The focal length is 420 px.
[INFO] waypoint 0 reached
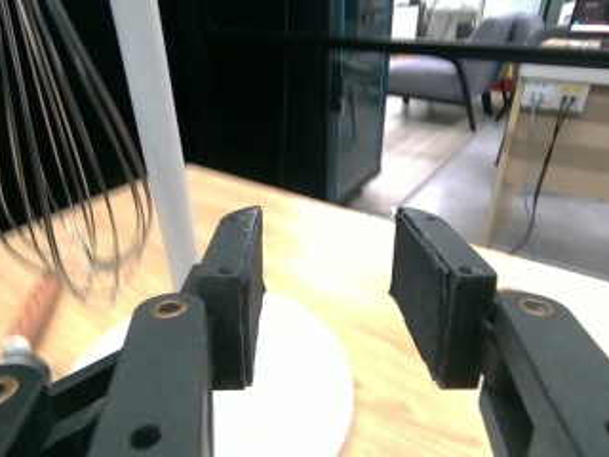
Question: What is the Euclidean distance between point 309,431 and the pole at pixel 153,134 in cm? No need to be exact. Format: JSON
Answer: {"result_cm": 20}

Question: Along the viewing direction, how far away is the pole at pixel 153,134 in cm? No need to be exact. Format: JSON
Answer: {"result_cm": 20}

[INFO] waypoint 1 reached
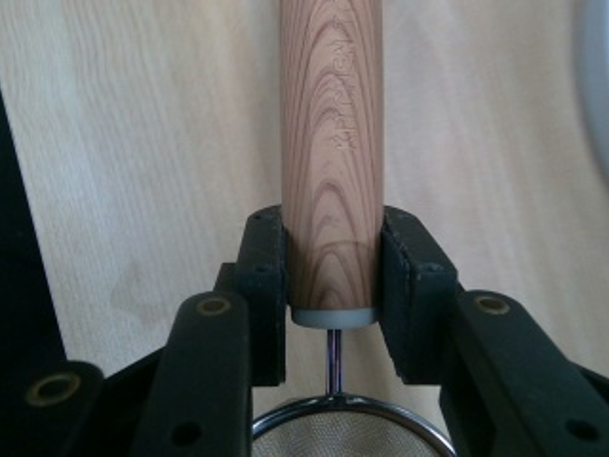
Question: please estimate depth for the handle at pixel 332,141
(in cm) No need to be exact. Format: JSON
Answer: {"result_cm": 9}

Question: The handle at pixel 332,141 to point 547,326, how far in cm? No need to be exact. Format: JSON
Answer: {"result_cm": 9}

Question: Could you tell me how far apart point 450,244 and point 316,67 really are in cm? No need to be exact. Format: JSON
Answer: {"result_cm": 7}

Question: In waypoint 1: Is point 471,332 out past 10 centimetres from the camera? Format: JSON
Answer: {"result": false}

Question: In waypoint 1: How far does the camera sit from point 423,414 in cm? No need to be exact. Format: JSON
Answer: {"result_cm": 12}

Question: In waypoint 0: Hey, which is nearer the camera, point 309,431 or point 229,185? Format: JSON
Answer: {"result": "point 309,431"}

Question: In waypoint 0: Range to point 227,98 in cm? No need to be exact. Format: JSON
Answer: {"result_cm": 148}

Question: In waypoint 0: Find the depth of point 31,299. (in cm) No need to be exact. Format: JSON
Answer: {"result_cm": 37}

